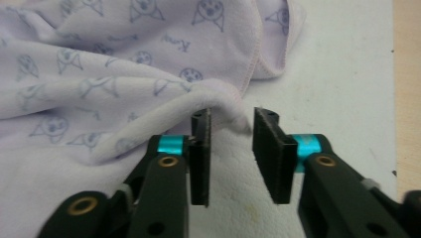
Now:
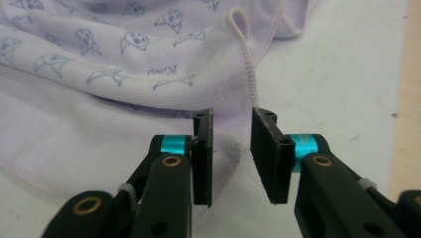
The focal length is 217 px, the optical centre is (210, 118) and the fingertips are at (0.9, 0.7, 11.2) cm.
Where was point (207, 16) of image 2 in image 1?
[177, 57]
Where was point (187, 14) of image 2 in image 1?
[156, 56]
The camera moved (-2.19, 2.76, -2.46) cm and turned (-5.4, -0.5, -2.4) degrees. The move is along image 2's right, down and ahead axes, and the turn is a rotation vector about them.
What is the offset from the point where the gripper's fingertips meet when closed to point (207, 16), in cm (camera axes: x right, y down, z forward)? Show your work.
Match in image 1: (177, 57)
Lens distortion: small
Corrected for the turn = (177, 57) rotated by (5.4, 0.5, 2.4) degrees = (181, 33)
Shift in x = 181 − 207 = -26 px
Pixels from centre = 181 − 210 = -29 px
Depth = (focal length × move right − pixels from centre × move ahead) / shift = (217 × (-2.19) − (-29) × (-2.46)) / (-26) = (-475.23 − 71.34) / (-26) = -546.57 / (-26) = 21.0 cm
Right of the camera = (x − centre x) × depth / focal length = (207 − 210) × 21.0 / 217 = -0.3 cm
Down from the camera = (y − centre y) × depth / focal length = (16 − 118) × 21.0 / 217 = -9.9 cm
Offset = (right, down, depth) − fingertips = (-0.3, -9.9, 21.0) − (0.9, 0.7, 11.2) = (-1.2, -10.6, 9.8) cm
Would closing now pinch that exact spot? no
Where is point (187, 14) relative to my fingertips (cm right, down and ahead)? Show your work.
Match in image 1: (156, 56)
Lens distortion: small
Corrected for the turn = (156, 56) rotated by (5.4, 0.5, 2.4) degrees = (159, 31)
Shift in x = 159 − 187 = -28 px
Pixels from centre = 159 − 210 = -51 px
Depth = (focal length × move right − pixels from centre × move ahead) / shift = (217 × (-2.19) − (-51) × (-2.46)) / (-28) = (-475.23 − 125.46) / (-28) = -600.69 / (-28) = 21.5 cm
Right of the camera = (x − centre x) × depth / focal length = (187 − 210) × 21.5 / 217 = -2.3 cm
Down from the camera = (y − centre y) × depth / focal length = (14 − 118) × 21.5 / 217 = -10.3 cm
Offset = (right, down, depth) − fingertips = (-2.3, -10.3, 21.5) − (0.9, 0.7, 11.2) = (-3.2, -11.0, 10.3) cm
Would closing now pinch that exact spot? no
